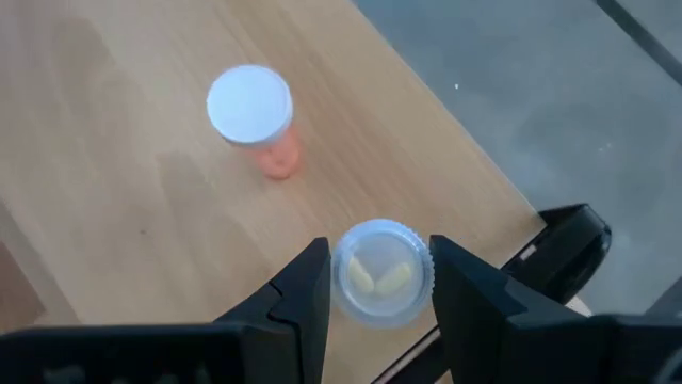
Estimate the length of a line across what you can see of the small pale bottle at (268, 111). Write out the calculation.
Physical span ≈ 2.3 cm
Endpoints: (235, 145), (289, 91)
Span in pixels = √((289 − 235)² + (145 − 91)²) = 76 px
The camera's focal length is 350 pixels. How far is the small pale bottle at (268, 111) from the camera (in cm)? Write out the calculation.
Depth = focal length × physical span ÷ span in pixels = 350 × 2.3 ÷ 76 = 10.6 cm
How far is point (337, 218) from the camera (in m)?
0.166
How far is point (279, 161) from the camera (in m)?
0.145
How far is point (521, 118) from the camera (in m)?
1.258
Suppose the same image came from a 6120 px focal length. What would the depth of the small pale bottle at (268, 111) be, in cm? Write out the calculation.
Depth = focal length × physical span ÷ span in pixels = 6120 × 2.3 ÷ 76 = 185.2 cm
